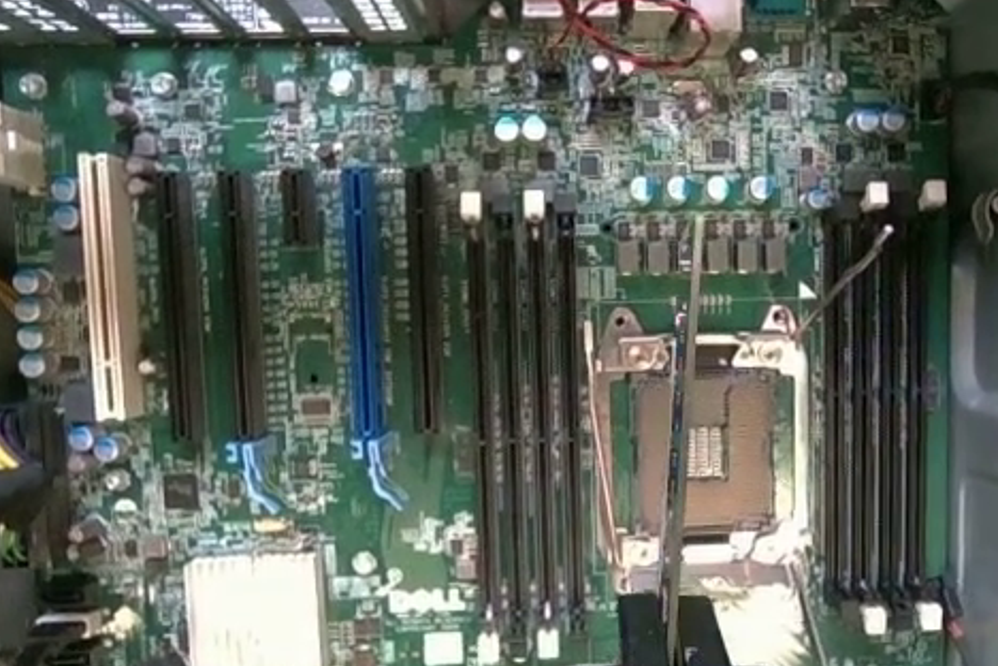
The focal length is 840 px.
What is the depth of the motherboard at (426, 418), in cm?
29.1
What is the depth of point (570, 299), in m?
0.288
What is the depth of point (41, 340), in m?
0.274
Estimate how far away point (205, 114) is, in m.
0.281
